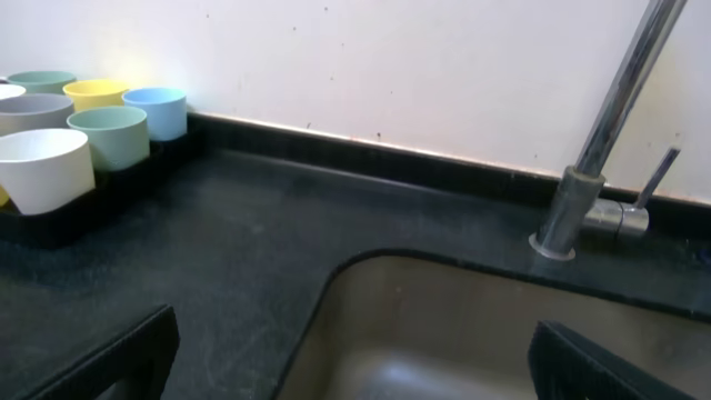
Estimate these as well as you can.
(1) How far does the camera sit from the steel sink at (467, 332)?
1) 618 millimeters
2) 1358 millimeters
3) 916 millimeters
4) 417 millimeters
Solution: 4
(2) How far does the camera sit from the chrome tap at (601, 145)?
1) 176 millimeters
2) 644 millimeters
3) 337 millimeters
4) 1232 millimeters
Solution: 3
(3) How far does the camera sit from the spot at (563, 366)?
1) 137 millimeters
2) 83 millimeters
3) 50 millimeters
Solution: 2
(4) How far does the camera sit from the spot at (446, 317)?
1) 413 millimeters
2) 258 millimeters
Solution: 1
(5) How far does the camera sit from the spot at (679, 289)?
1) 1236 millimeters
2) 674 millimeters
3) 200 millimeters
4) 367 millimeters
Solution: 4
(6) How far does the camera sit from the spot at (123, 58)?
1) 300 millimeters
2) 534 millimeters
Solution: 2
